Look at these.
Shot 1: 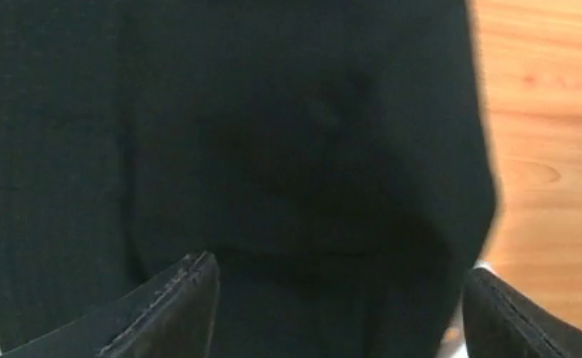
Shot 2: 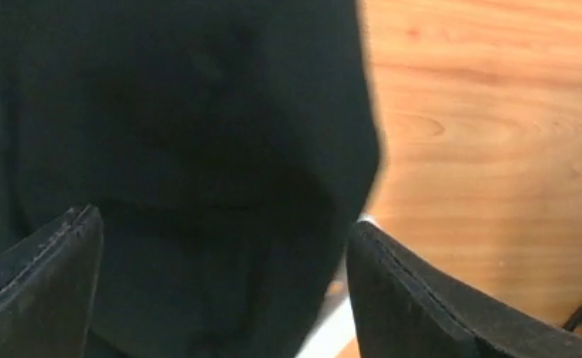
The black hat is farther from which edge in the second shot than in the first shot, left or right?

Right

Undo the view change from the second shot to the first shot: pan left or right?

Right

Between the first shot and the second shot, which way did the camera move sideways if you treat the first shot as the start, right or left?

Right

